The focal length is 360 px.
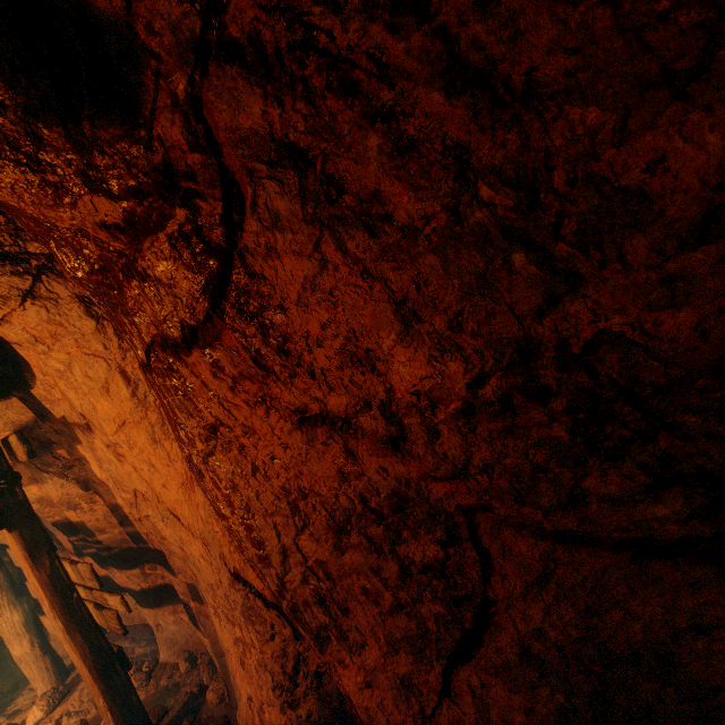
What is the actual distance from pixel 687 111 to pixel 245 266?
128 centimetres

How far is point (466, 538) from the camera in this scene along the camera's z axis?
4.92ft

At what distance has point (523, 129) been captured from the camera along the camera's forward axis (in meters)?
0.87

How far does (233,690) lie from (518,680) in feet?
10.5

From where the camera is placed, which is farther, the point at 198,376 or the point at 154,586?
the point at 154,586

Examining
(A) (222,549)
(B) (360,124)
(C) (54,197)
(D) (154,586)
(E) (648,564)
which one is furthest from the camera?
(D) (154,586)

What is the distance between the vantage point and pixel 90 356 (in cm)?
238

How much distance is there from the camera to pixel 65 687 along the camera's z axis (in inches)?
182

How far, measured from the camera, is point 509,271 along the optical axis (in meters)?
1.00

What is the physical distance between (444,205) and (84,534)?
523cm

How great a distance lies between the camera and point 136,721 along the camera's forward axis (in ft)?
11.0

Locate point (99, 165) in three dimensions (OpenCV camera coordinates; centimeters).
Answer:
(-100, -75, 138)

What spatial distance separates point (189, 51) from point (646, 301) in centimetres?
161

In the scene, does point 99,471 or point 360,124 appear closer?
point 360,124

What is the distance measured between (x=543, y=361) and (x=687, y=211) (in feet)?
1.50

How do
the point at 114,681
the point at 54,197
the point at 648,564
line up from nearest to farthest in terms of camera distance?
the point at 648,564 → the point at 54,197 → the point at 114,681

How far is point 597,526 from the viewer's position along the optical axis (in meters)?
1.29

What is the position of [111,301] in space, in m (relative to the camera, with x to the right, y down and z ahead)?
(-1.36, -0.33, 1.96)

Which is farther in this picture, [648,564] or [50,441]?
[50,441]

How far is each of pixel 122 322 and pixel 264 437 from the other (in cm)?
110

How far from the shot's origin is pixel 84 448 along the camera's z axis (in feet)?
11.2

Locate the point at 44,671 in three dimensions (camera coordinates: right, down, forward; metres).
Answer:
(-4.16, 4.04, 4.75)

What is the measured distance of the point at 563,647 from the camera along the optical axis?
145 centimetres
